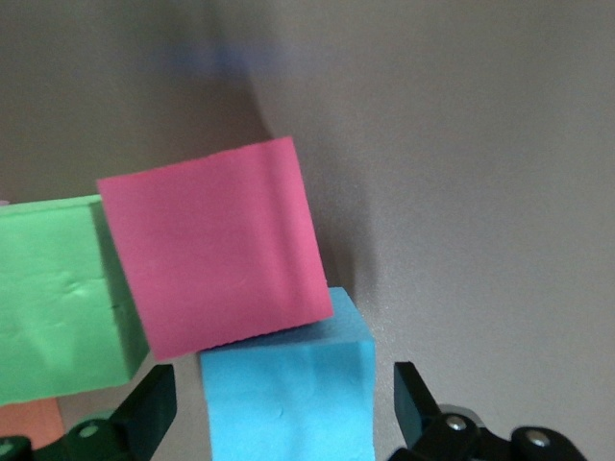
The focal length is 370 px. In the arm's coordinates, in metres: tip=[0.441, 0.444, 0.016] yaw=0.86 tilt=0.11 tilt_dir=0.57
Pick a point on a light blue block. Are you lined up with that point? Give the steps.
Light blue block: at (289, 394)
Going straight down, the gripper lands at: (285, 367)
Error right in the picture ≈ -0.001 m
Error up in the picture ≈ 0.011 m (measured parallel to the ground, though from here the point appears below the landing spot)
Picture right, in the arm's axes = (cos(yaw), sin(yaw)) = (cos(0.86), sin(0.86)) = (0.652, 0.758)
Picture up, in the arm's axes = (-sin(yaw), cos(yaw)) = (-0.758, 0.652)
Move = error right · picture right + error up · picture up = -0.001 · (0.652, 0.758) + 0.011 · (-0.758, 0.652) = (-0.009, 0.006) m
Goal = tip + move = (0.441, 0.444) + (-0.009, 0.006) = (0.432, 0.450) m
Distance to move = √((-0.009)² + 0.006²) = 0.011 m
Lined up (within 0.02 m)? 0.011 < 0.02, so yes
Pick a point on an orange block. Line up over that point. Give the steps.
Orange block: at (35, 420)
Going straight down, the gripper lands at: (285, 367)
Error right in the picture ≈ -0.105 m
Error up in the picture ≈ -0.016 m
Picture right, in the arm's axes = (cos(yaw), sin(yaw)) = (cos(0.86), sin(0.86)) = (0.652, 0.758)
Picture up, in the arm's axes = (-sin(yaw), cos(yaw)) = (-0.758, 0.652)
Move = error right · picture right + error up · picture up = -0.105 · (0.652, 0.758) + (-0.016) · (-0.758, 0.652) = (-0.056, -0.090) m
Goal = tip + move = (0.441, 0.444) + (-0.056, -0.090) = (0.385, 0.354) m
Distance to move = √((-0.056)² + (-0.090)²) = 0.106 m
Lined up to begin with (within 0.02 m)? 0.106 ≥ 0.02, so no
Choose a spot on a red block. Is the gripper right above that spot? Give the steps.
Red block: at (214, 237)
Going straight down, the gripper lands at: (285, 367)
Error right in the picture ≈ -0.021 m
Error up in the picture ≈ 0.065 m
Picture right, in the arm's axes = (cos(yaw), sin(yaw)) = (cos(0.86), sin(0.86)) = (0.652, 0.758)
Picture up, in the arm's axes = (-sin(yaw), cos(yaw)) = (-0.758, 0.652)
Move = error right · picture right + error up · picture up = -0.021 · (0.652, 0.758) + 0.065 · (-0.758, 0.652) = (-0.063, 0.026) m
Goal = tip + move = (0.441, 0.444) + (-0.063, 0.026) = (0.378, 0.470) m
Distance to move = √((-0.063)² + 0.026²) = 0.068 m
Lined up (within 0.02 m)? 0.068 ≥ 0.02, so no
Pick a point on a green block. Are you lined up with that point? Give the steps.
Green block: at (71, 331)
Going straight down, the gripper lands at: (285, 367)
Error right in the picture ≈ -0.064 m
Error up in the picture ≈ 0.039 m
Picture right, in the arm's axes = (cos(yaw), sin(yaw)) = (cos(0.86), sin(0.86)) = (0.652, 0.758)
Picture up, in the arm's axes = (-sin(yaw), cos(yaw)) = (-0.758, 0.652)
Move = error right · picture right + error up · picture up = -0.064 · (0.652, 0.758) + 0.039 · (-0.758, 0.652) = (-0.071, -0.023) m
Goal = tip + move = (0.441, 0.444) + (-0.071, -0.023) = (0.370, 0.421) m
Distance to move = √((-0.071)² + (-0.023)²) = 0.075 m
Lined up (within 0.02 m)? 0.075 ≥ 0.02, so no
